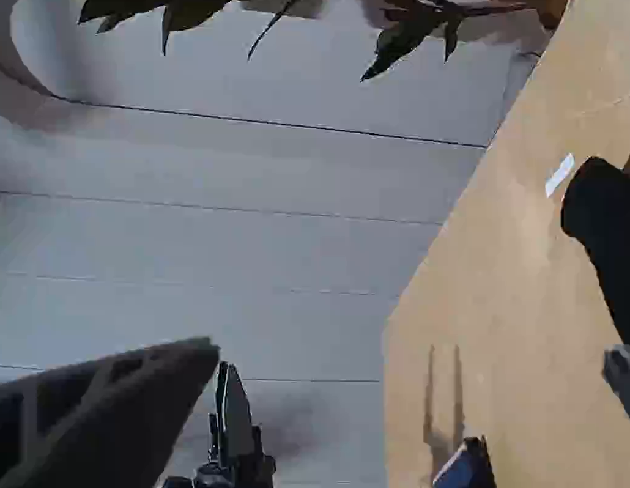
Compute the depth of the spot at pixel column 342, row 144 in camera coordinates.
Looks like 263 centimetres.
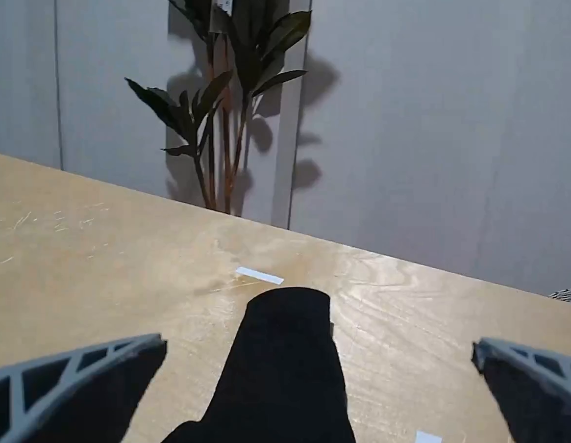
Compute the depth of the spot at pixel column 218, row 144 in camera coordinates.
Looks like 180 centimetres.
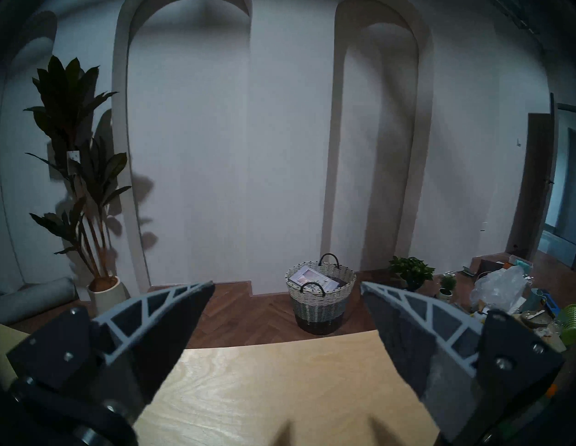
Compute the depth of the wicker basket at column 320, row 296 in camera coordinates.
Looks like 113 centimetres.
